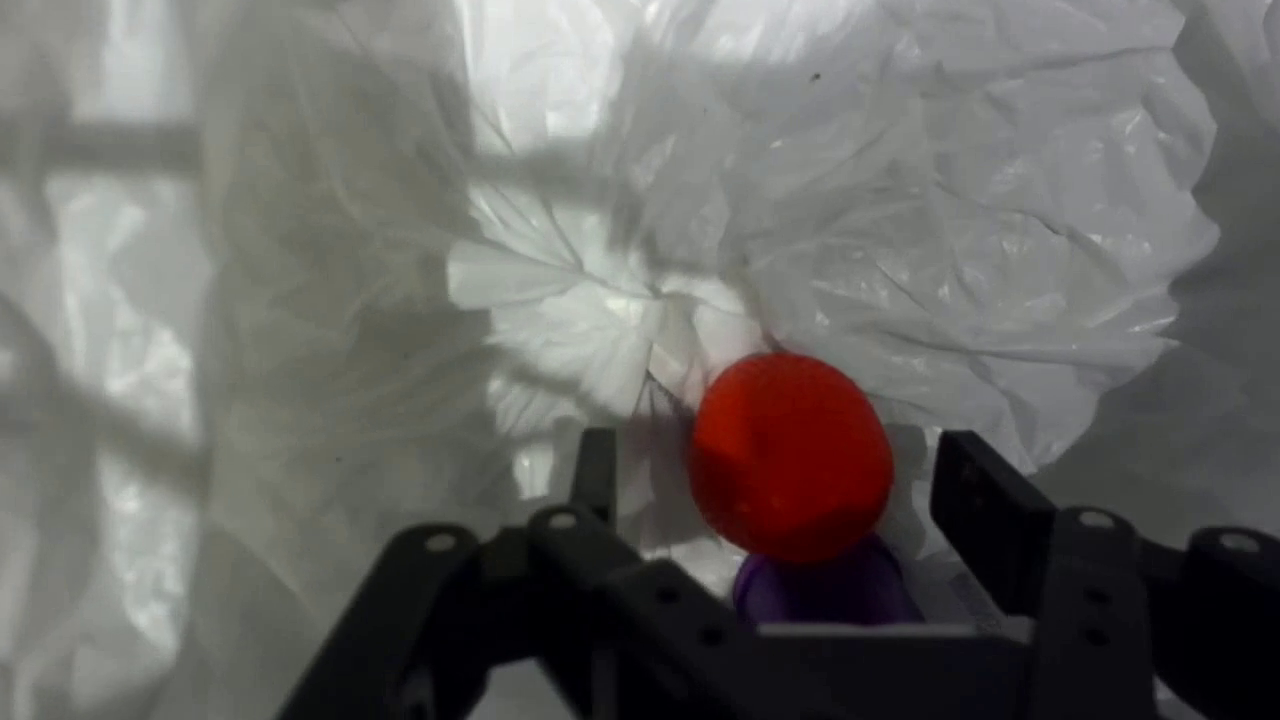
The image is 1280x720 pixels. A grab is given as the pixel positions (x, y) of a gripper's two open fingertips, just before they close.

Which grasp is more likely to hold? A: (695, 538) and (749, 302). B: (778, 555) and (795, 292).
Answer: A

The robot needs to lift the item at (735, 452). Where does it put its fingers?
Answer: [[648, 491], [907, 374]]

